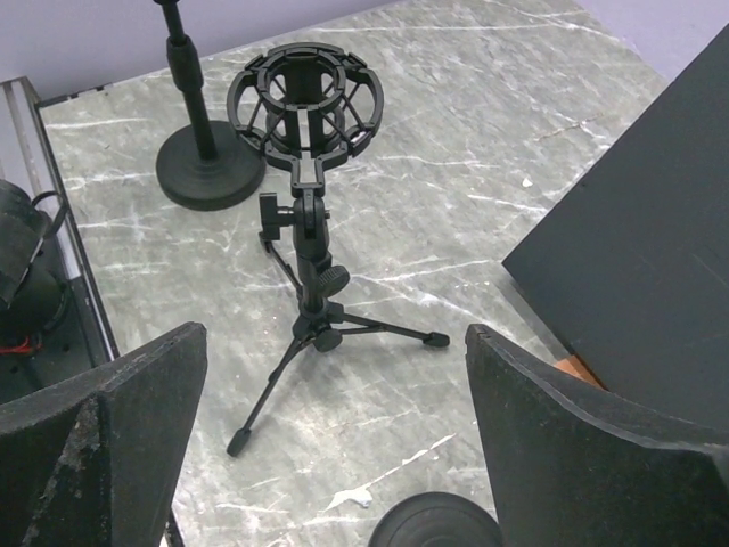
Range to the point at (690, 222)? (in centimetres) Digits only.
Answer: 33.0
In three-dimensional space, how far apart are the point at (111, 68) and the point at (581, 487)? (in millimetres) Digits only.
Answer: 673
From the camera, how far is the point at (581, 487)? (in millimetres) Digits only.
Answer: 74
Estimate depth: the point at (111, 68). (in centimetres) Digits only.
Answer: 58.4
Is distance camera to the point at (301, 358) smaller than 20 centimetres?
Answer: no
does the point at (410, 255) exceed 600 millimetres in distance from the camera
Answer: no
